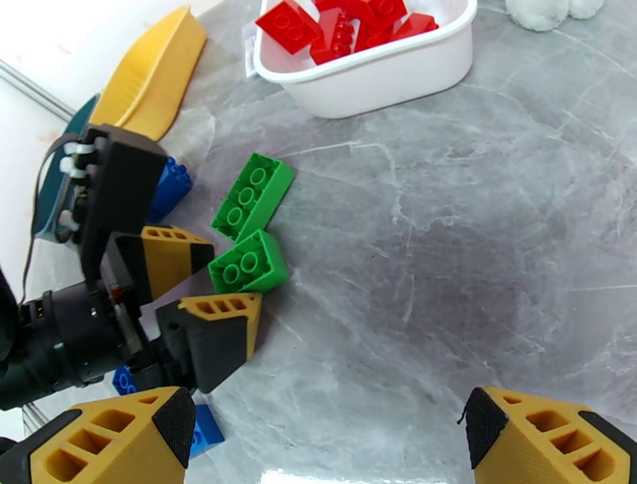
Q1. Which gripper side, left or right, should face the small blue brick at <175, 184> for a sideways push, as the camera sees it?
A1. Left

Q2. Measuring in pixels up from the bottom edge of the photo, is the square green brick at <253, 266> at a greater height than the small blue brick at <175, 184>?
A2. No

